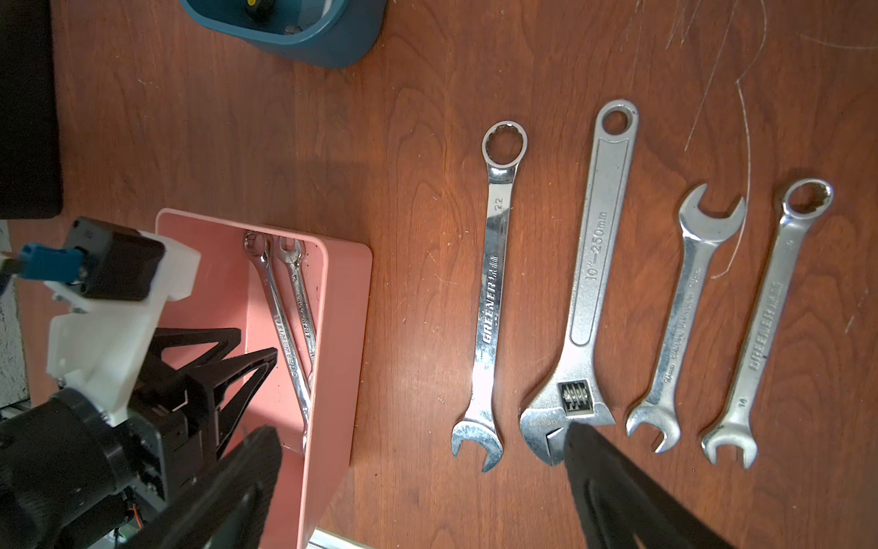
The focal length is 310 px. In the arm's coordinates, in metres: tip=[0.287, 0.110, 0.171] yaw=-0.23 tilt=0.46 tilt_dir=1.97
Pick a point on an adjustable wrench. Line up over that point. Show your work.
Adjustable wrench: at (589, 294)
Where the gripper would land: (485, 323)
Error right in the picture ≈ 0.072 m
Error up in the picture ≈ 0.026 m
Picture right, in the arm's axes = (cos(yaw), sin(yaw)) = (cos(-0.23), sin(-0.23)) = (0.974, -0.228)
Picture up, in the arm's axes = (-sin(yaw), cos(yaw)) = (0.228, 0.974)
Move = error right × picture right + error up × picture up = 0.072 × (0.974, -0.228) + 0.026 × (0.228, 0.974) = (0.076, 0.009) m
Target = tip + move = (0.287, 0.110) + (0.076, 0.009) = (0.363, 0.119) m
Distance to move = √(0.076² + 0.009²) = 0.077 m
Already lined up (within 0.02 m)? 0.077 ≥ 0.02, so no
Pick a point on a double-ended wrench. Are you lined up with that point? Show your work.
Double-ended wrench: at (684, 313)
Where the gripper would land: (485, 323)
Error right in the picture ≈ 0.131 m
Error up in the picture ≈ 0.016 m
Picture right, in the arm's axes = (cos(yaw), sin(yaw)) = (cos(-0.23), sin(-0.23)) = (0.974, -0.228)
Picture up, in the arm's axes = (-sin(yaw), cos(yaw)) = (0.228, 0.974)
Move = error right × picture right + error up × picture up = 0.131 × (0.974, -0.228) + 0.016 × (0.228, 0.974) = (0.131, -0.014) m
Target = tip + move = (0.287, 0.110) + (0.131, -0.014) = (0.418, 0.096) m
Distance to move = √(0.131² + (-0.014)²) = 0.132 m
Lined up (within 0.02 m)? 0.132 ≥ 0.02, so no
